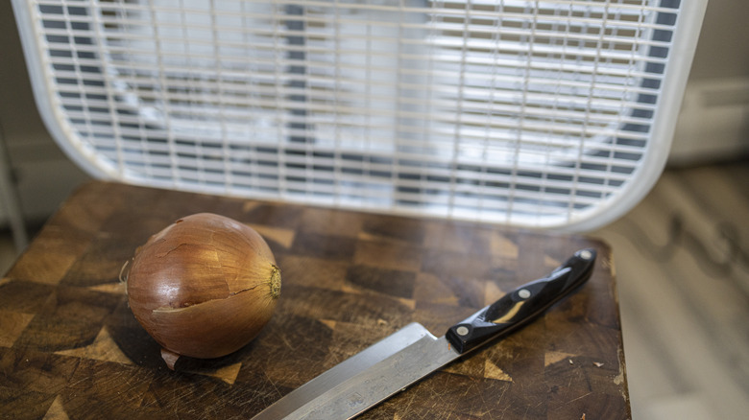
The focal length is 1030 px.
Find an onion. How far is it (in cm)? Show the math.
Location: (204, 286)
Edge pixels: (136, 318), (271, 253)
Size in the image = √((271 − 136)² + (318 − 253)²) = 150 px
Physical size ≈ 9.4 cm
Depth = focal length × physical size / size in the image = 1030 × 9.4 / 150 = 64.5 cm
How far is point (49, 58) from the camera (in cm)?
79.7
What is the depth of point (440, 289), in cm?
74.4
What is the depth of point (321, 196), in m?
0.859
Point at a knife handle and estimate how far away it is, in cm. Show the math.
Location: (522, 304)
Edge pixels: (451, 344), (595, 254)
Size in the image = √((595 − 451)² + (344 − 254)²) = 170 px
Physical size ≈ 11.6 cm
Depth = focal length × physical size / size in the image = 1030 × 11.6 / 170 = 70.3 cm
